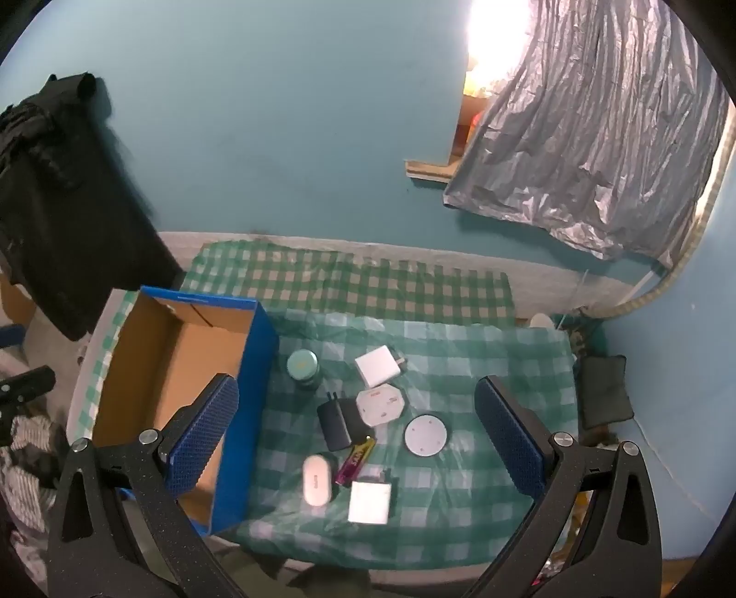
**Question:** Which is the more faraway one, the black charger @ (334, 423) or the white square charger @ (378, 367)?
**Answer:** white square charger

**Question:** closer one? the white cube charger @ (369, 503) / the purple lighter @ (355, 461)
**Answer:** white cube charger

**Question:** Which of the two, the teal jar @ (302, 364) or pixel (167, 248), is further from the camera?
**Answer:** pixel (167, 248)

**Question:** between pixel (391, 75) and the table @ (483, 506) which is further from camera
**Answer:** pixel (391, 75)

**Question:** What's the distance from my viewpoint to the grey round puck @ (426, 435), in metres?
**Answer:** 0.333

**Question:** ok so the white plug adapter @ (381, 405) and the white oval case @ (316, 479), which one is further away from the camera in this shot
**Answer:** white plug adapter

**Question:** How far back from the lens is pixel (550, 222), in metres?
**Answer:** 0.605

